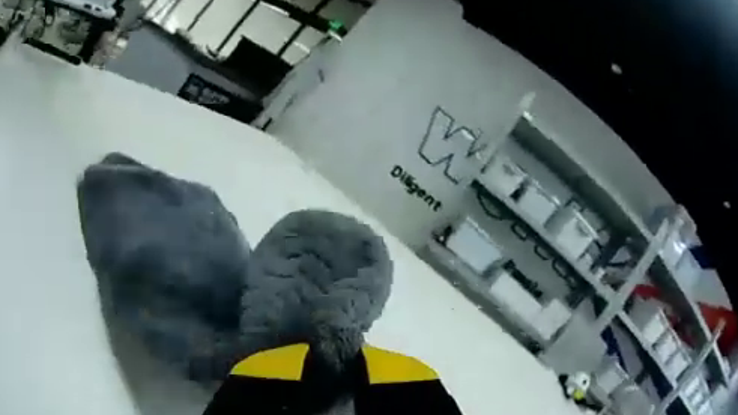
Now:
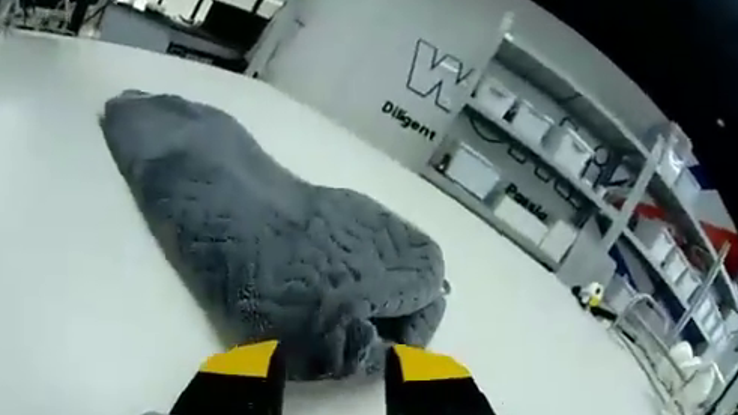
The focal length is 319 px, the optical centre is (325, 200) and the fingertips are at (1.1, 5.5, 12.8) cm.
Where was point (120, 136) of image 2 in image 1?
[94, 212]
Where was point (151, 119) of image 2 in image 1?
[128, 199]
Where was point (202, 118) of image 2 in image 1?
[185, 199]
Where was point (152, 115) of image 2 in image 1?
[131, 193]
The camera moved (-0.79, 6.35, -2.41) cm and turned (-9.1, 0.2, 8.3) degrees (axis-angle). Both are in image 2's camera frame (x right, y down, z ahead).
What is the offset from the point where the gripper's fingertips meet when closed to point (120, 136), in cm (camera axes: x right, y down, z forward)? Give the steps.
Same point in image 1: (94, 212)
Lens distortion: too large to triangulate
Depth: about 23.5 cm
Right of the camera: about -18.0 cm
Down from the camera: about -5.7 cm
Offset = (right, down, depth) - fingertips = (-18.0, -5.7, 23.5) - (1.1, 5.5, 12.8) = (-19.1, -11.2, 10.7) cm
Between the fingers? no
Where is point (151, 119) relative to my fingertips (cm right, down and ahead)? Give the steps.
Same point in image 1: (128, 199)
Lens distortion: too large to triangulate
Depth: about 25.4 cm
Right of the camera: about -16.0 cm
Down from the camera: about -7.4 cm
Offset = (right, down, depth) - fingertips = (-16.0, -7.4, 25.4) - (1.1, 5.5, 12.8) = (-17.1, -12.9, 12.6) cm
Between the fingers? no
